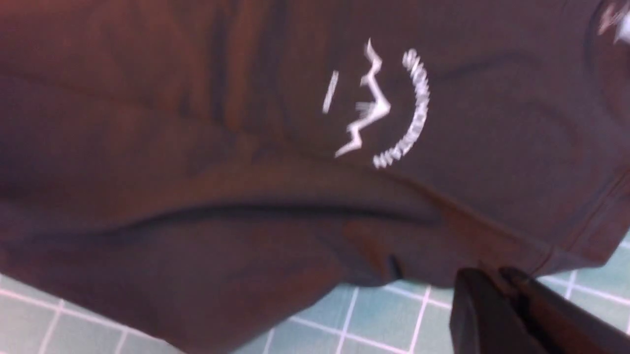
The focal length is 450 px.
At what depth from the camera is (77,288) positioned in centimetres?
30.7

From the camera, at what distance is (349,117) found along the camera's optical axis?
1.066 feet

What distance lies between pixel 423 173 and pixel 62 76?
0.27 m

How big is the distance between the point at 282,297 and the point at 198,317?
0.06 m

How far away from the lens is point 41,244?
0.996ft

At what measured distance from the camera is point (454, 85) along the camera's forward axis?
1.080ft

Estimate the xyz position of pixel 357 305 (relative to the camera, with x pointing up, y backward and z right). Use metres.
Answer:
(-0.088, -0.319, 0.032)

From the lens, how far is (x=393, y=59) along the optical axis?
1.069ft

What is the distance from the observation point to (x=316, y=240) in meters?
0.32

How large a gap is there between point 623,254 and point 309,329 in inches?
9.23

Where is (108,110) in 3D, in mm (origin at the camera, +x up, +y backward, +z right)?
(50, -313, -143)

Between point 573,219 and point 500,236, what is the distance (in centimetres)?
5.6

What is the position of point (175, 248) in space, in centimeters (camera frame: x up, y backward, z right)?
(-4.5, -30.3, -9.3)

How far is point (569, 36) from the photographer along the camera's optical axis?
0.33 metres

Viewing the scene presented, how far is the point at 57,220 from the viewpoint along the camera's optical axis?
297mm

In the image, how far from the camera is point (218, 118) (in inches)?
12.54

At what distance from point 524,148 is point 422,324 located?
0.15 m

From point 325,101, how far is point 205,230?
0.13m
